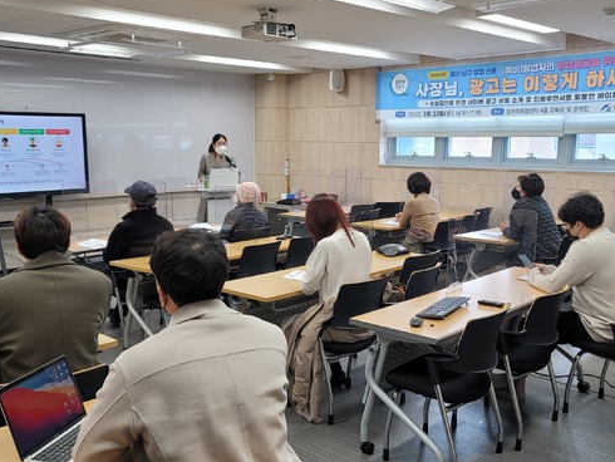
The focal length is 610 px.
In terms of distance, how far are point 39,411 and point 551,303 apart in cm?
267

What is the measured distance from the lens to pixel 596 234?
3573mm

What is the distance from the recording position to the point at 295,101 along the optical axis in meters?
10.1

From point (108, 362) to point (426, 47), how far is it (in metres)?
4.96

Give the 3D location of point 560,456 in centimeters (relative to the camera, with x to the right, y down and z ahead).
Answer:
(135, 121, 328)

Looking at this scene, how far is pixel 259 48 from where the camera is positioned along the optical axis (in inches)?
289

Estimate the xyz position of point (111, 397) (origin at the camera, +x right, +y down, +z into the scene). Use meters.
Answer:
(-0.45, 0.38, 1.40)

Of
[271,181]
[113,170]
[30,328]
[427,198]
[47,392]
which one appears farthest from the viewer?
[271,181]

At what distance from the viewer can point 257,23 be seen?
5.26 metres

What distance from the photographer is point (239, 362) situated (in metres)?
1.49

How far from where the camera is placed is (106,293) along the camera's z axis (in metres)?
2.56

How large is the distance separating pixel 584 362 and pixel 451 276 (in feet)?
7.12

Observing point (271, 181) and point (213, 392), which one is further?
point (271, 181)

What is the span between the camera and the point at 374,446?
336 centimetres

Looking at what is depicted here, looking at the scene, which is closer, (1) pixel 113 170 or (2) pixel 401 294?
(2) pixel 401 294

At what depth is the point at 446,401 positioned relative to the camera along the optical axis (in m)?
3.01

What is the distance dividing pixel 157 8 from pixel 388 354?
140 inches

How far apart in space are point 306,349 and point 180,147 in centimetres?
640

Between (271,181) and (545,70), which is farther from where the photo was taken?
(271,181)

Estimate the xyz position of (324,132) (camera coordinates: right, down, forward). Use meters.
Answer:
(0.27, -1.56, 9.77)

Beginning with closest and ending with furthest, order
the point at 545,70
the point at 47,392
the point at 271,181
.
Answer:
1. the point at 47,392
2. the point at 545,70
3. the point at 271,181

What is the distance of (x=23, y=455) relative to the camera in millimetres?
1681

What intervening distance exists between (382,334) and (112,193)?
6.37 meters
